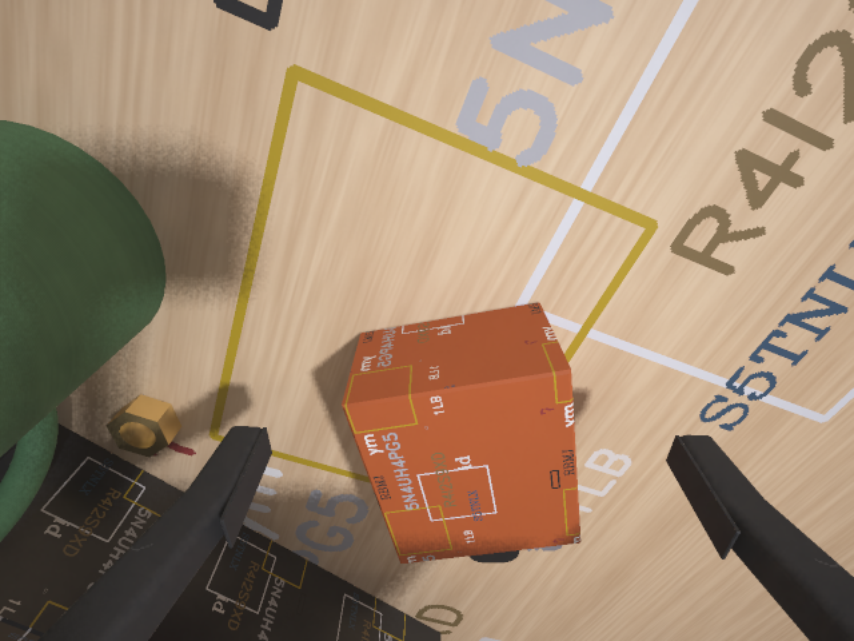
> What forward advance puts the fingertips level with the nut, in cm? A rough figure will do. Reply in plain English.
Depth-wise, along the approach, the nut lies in front of the fingers by 4 cm.
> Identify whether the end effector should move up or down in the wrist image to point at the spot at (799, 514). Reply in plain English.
Going by the hand-eye camera, the hand must shift toward the spot at (799, 514) down.
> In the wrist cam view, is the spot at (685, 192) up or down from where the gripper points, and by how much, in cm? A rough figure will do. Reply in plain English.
According to the wrist camera, the spot at (685, 192) sits relative to the claw's center line at 5 cm up.
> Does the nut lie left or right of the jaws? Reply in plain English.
The side of the gripper that the nut is on is the left.
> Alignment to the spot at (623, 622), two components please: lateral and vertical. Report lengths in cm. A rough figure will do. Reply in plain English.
To face the spot at (623, 622) head-on, the hand should translate 9 cm right and 17 cm down.
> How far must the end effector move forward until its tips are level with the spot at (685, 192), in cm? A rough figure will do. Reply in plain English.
The forward distance from the fingertips along the gripper's pointing direction to the spot at (685, 192) is 5 cm.
